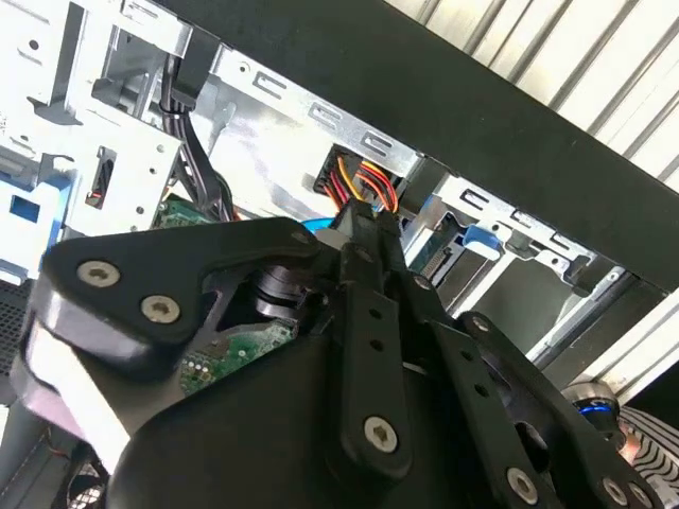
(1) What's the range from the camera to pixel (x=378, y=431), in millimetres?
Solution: About 64 millimetres from the camera.
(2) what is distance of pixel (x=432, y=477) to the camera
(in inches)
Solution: The camera is 2.7 inches from pixel (x=432, y=477).
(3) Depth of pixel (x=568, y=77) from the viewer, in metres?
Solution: I'd estimate 0.309 metres.
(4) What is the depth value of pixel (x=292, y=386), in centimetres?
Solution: The depth is 7.3 centimetres.
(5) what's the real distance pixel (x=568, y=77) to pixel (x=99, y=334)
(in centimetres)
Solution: Approximately 35.2 centimetres.
